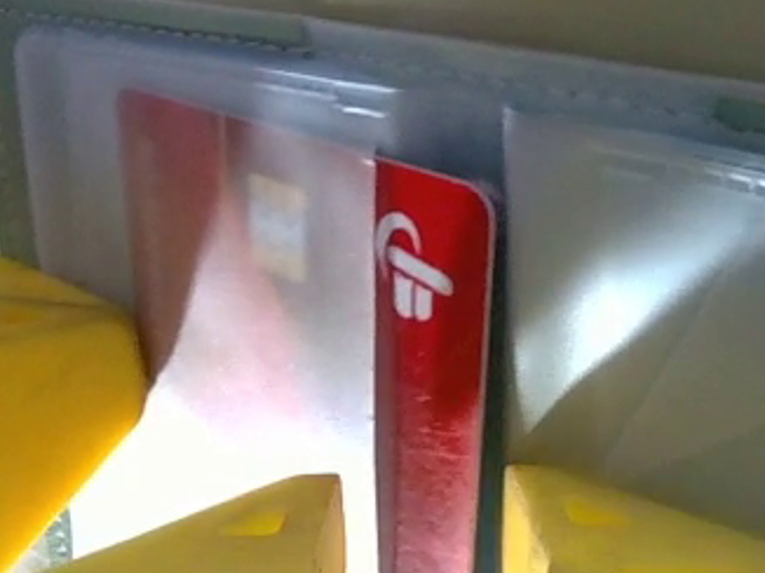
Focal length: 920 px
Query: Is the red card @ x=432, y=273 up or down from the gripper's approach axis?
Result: up
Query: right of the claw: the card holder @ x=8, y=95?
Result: no
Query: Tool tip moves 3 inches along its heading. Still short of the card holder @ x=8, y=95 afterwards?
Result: no
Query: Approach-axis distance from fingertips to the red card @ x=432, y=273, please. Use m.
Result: 0.005 metres
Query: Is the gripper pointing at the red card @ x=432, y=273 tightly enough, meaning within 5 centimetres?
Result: yes
